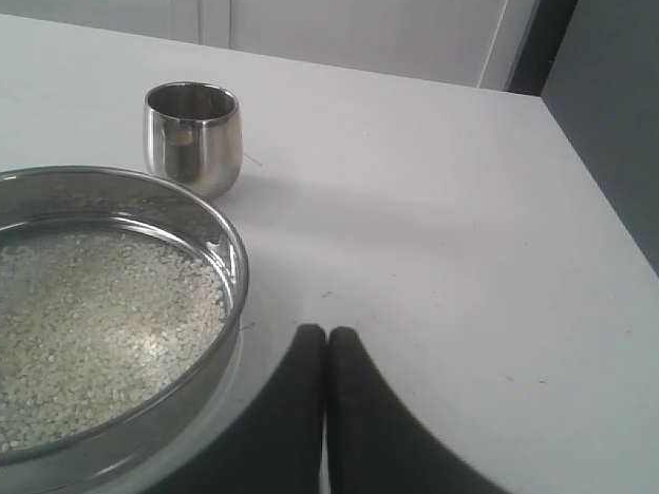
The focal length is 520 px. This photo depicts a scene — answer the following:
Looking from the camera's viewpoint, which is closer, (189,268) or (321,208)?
(189,268)

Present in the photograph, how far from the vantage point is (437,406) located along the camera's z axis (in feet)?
0.992

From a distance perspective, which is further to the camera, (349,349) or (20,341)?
(20,341)

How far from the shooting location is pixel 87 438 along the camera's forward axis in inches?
8.22

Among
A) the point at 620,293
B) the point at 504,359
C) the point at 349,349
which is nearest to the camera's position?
the point at 349,349

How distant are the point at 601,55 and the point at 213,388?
94.9 centimetres

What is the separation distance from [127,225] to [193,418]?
16.5 cm

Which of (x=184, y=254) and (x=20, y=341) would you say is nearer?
(x=20, y=341)

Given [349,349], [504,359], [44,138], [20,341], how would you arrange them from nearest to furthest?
[349,349], [20,341], [504,359], [44,138]

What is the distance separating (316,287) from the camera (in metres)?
0.365

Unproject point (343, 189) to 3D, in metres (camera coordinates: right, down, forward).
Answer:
(0.013, -0.052, 0.471)

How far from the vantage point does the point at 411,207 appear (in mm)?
462

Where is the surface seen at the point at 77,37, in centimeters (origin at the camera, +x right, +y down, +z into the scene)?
(-32.8, -27.3, 67.2)

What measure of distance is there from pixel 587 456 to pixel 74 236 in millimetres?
347

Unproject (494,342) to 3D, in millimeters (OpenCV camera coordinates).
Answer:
(109, 63, 347)

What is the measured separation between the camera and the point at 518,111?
67.7 cm

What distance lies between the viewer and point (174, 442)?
26.2 cm

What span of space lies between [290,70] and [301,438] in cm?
66.7

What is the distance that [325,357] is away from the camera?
0.329ft

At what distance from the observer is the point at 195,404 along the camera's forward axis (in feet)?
0.859

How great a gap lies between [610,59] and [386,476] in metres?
1.064

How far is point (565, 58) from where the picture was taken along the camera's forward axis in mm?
955

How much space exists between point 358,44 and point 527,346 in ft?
2.948
